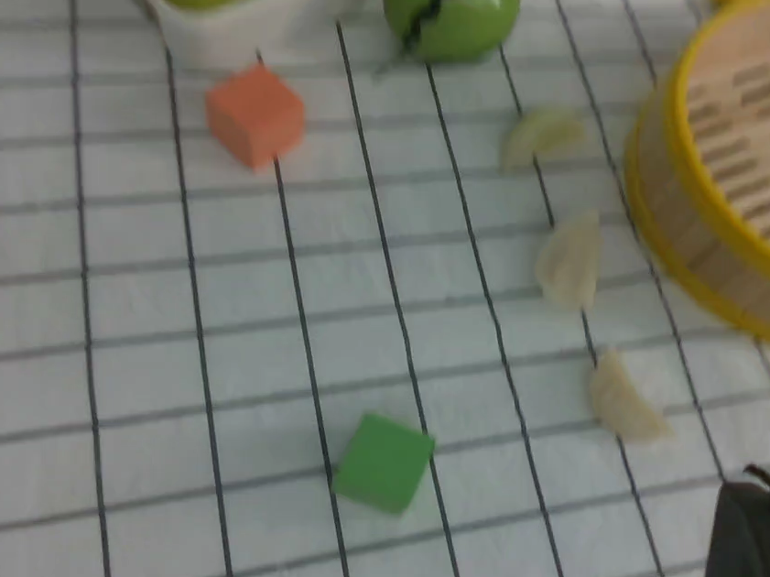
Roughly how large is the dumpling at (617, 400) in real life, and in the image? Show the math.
Actual size ≈ 4.6 cm
Endpoints: (596, 369), (646, 441)
Size in pixels = √((646 − 596)² + (441 − 369)²) = 88 px
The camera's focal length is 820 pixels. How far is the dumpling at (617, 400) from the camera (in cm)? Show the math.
Distance from the camera = focal length × actual size ÷ size in pixels = 820 × 4.6 ÷ 88 = 42.9 cm
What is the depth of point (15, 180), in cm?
42.3
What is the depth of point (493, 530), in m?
0.394
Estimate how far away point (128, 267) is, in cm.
41.6
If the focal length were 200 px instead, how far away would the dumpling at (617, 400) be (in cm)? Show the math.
Distance from the camera = focal length × actual size ÷ size in pixels = 200 × 4.6 ÷ 88 = 10.5 cm
